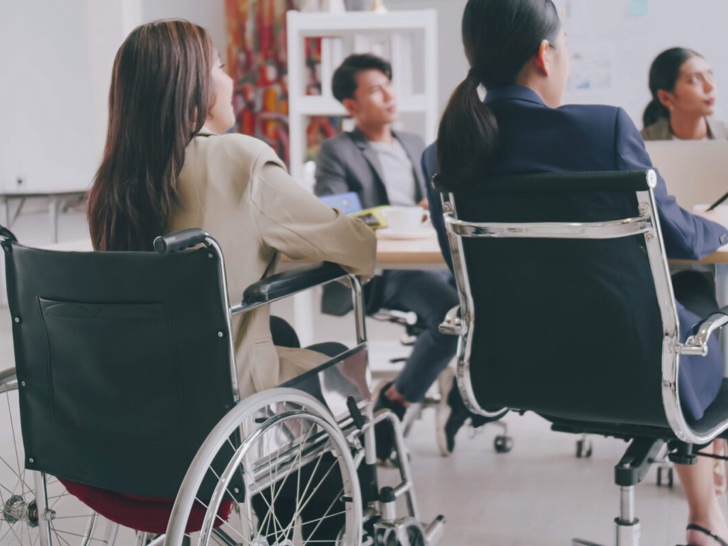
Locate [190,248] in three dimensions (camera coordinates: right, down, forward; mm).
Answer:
(-262, -38, 1337)

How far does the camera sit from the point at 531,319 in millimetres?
1380

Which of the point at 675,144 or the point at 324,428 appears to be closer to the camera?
the point at 324,428

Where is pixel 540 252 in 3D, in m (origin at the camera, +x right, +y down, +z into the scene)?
(0.27, -0.03, 1.31)

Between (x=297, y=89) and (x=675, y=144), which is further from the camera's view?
(x=297, y=89)

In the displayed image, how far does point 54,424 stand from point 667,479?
5.09 feet

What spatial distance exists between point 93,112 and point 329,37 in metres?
2.60

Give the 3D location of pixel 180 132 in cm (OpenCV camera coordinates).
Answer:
(-29, -22, 138)

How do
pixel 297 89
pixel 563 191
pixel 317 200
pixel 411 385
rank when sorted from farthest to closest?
pixel 297 89 → pixel 411 385 → pixel 317 200 → pixel 563 191

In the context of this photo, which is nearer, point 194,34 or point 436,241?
point 194,34

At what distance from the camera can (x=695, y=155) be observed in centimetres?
211

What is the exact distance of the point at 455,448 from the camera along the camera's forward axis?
258cm

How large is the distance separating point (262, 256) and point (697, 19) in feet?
9.85

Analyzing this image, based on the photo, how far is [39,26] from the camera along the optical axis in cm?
548

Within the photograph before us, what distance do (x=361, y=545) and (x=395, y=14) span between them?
258 cm

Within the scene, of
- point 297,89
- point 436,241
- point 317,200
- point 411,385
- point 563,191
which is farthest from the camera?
point 297,89

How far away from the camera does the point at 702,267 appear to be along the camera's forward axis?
1.87 m

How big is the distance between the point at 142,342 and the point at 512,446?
157 centimetres

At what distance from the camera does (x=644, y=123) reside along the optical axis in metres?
2.93

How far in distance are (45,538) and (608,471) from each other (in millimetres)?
1461

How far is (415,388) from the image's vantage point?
2.45 m

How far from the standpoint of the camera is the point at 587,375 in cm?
134

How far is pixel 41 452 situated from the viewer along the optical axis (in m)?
1.34
